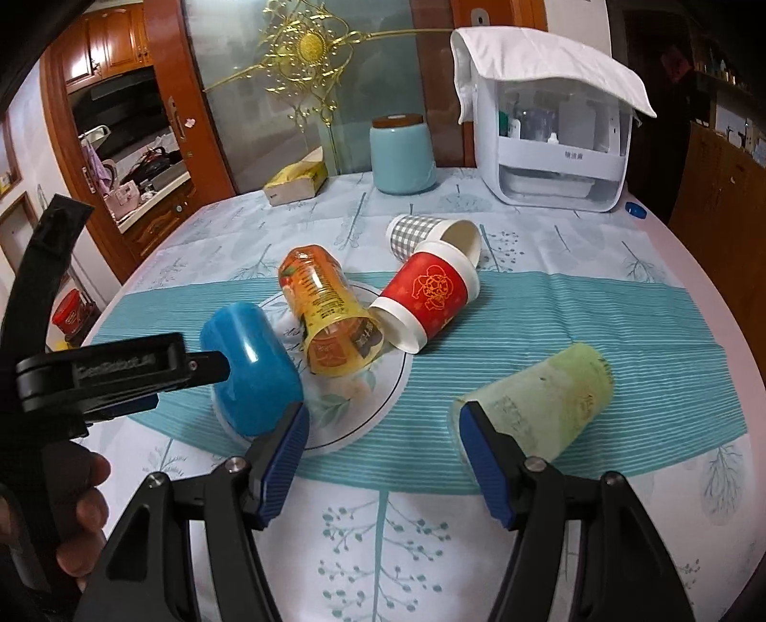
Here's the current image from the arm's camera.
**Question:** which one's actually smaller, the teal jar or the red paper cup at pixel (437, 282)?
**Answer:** red paper cup

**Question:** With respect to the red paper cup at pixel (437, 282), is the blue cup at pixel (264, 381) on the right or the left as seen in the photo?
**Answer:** left

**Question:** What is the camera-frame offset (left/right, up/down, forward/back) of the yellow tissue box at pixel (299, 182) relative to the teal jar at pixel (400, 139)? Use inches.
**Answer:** left by 7.4 / down by 0.7 / forward by 4.0

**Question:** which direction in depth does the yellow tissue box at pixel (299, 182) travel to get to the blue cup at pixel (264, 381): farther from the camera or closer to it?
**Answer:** closer

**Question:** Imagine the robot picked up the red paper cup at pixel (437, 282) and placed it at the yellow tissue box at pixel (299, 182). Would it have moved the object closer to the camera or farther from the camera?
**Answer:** farther

